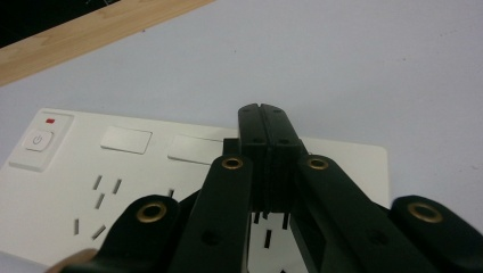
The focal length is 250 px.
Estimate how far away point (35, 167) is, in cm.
14.4
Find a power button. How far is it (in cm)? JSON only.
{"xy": [38, 140], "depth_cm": 15.2}
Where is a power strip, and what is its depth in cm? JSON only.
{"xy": [91, 162], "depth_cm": 14.1}
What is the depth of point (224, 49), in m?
0.200
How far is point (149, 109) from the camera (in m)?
0.186
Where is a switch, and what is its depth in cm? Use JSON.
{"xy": [123, 139], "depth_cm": 14.3}
